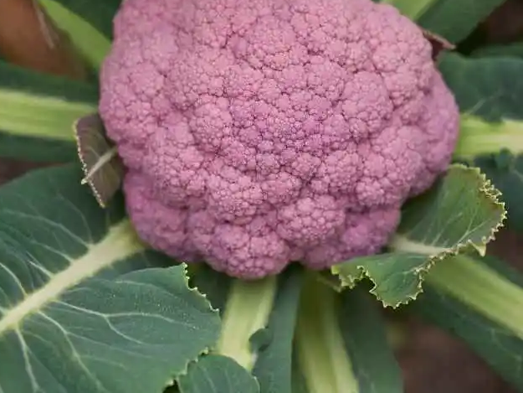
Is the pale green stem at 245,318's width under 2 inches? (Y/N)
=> Y
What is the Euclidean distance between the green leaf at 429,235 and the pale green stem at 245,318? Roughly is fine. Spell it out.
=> Four inches
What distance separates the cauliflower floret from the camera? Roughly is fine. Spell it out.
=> Twenty-three inches
